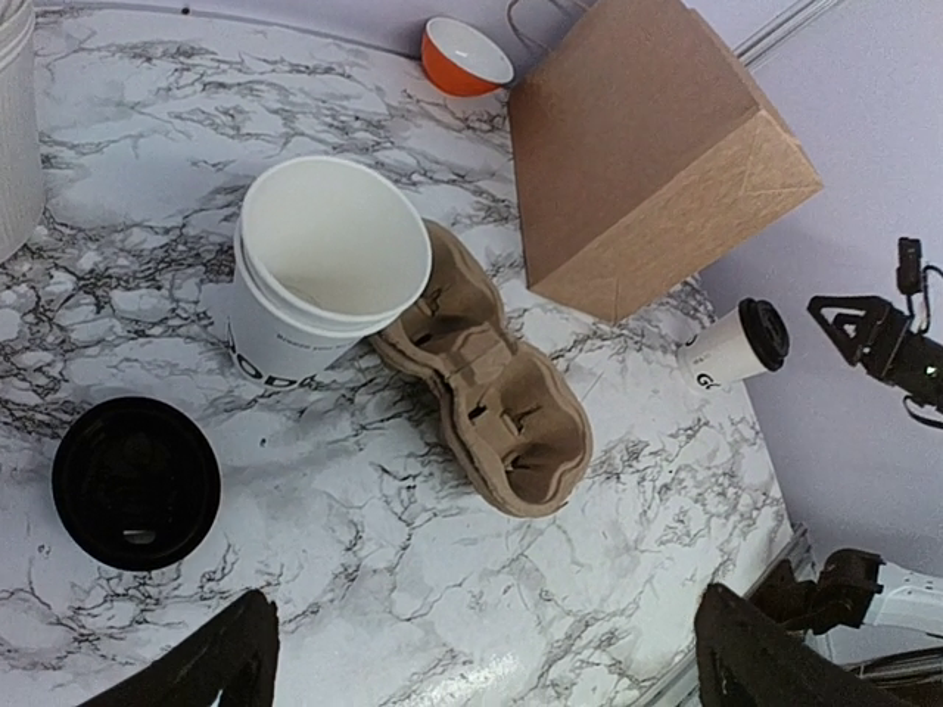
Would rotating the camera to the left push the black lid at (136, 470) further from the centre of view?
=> No.
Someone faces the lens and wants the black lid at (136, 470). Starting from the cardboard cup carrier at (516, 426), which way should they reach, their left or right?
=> Right.
